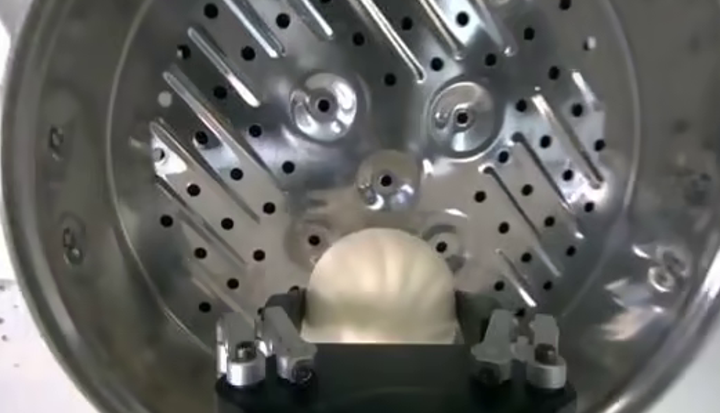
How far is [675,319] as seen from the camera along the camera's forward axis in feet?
0.69

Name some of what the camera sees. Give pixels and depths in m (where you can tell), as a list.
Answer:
- baozi [375,287]
- perforated tray [325,105]: 0.232 m

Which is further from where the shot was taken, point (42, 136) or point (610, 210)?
point (610, 210)

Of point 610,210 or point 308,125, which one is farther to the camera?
point 610,210

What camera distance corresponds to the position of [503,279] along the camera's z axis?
264mm

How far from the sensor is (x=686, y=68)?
0.657 ft

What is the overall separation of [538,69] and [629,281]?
12.1 centimetres

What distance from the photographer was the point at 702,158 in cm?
20.7

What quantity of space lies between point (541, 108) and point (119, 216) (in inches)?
8.78

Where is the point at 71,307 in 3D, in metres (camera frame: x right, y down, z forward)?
(-0.119, 0.041, 0.187)

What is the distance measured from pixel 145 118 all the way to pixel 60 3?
7.9 cm

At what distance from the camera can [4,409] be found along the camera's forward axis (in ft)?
1.44

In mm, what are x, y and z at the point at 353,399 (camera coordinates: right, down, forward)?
(-2, 58, 137)

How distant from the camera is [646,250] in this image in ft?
0.78

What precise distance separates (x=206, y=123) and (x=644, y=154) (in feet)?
0.75

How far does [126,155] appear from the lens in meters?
0.23

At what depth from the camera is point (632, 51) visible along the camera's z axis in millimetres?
226

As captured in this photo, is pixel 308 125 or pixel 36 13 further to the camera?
pixel 308 125
